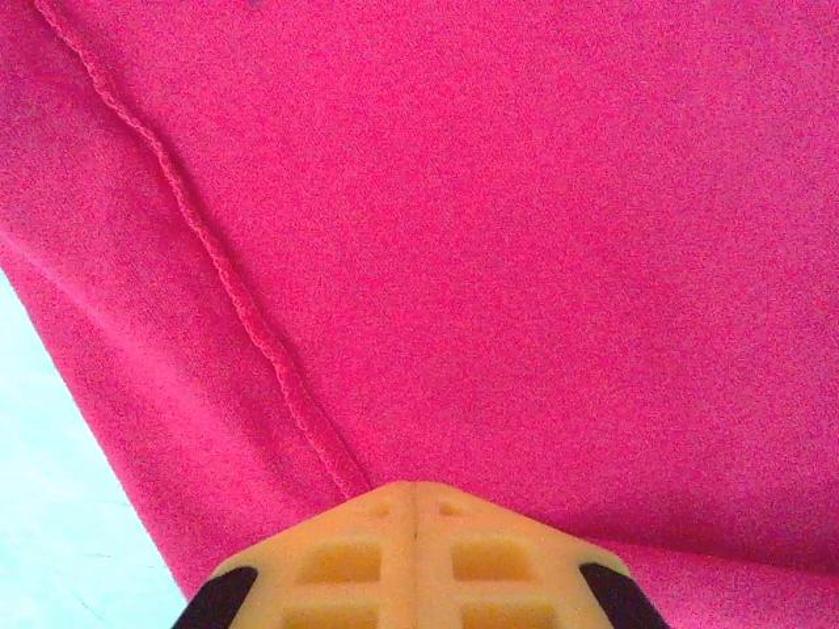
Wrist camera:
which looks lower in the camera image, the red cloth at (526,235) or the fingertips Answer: the fingertips
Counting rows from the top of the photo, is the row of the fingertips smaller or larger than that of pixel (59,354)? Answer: larger
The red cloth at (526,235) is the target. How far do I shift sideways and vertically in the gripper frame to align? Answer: right: 2.3 cm and up: 4.1 cm
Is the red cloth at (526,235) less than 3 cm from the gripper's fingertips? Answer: nope
